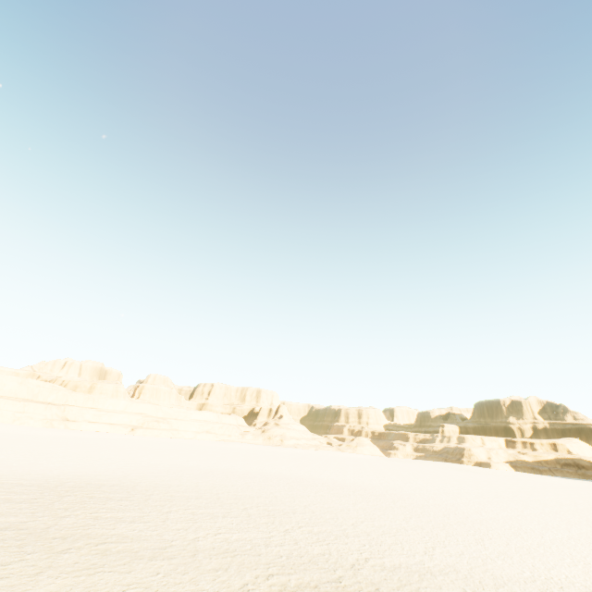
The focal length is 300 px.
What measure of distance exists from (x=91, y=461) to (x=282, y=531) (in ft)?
73.4

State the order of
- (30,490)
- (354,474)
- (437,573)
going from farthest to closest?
(354,474) > (30,490) > (437,573)

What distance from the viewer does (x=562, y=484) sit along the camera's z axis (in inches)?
2111

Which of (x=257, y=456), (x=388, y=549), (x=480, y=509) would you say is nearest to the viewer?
(x=388, y=549)

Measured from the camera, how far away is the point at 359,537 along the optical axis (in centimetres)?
1184

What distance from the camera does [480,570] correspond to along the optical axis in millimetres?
9734

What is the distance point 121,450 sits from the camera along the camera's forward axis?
3734cm

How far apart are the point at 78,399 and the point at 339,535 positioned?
84.6 meters

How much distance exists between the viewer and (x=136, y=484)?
17828mm

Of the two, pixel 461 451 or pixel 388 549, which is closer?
pixel 388 549

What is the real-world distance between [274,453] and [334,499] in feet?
150

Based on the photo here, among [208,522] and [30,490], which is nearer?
[208,522]

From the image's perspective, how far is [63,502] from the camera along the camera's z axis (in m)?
12.7

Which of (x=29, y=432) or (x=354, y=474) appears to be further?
(x=29, y=432)

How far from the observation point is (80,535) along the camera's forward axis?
30.8ft

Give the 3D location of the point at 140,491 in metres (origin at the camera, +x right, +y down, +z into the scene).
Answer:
(-8.44, 10.60, 16.03)

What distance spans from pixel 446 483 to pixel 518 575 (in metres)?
31.4

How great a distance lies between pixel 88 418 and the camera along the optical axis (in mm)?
70938

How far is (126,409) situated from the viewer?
259 feet

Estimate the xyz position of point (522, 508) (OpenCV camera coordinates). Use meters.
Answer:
(17.50, 16.43, 22.91)

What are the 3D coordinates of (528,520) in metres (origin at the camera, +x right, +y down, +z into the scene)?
(14.60, 14.08, 18.58)

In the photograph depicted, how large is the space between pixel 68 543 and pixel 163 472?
1643cm

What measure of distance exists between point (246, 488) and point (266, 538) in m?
10.2
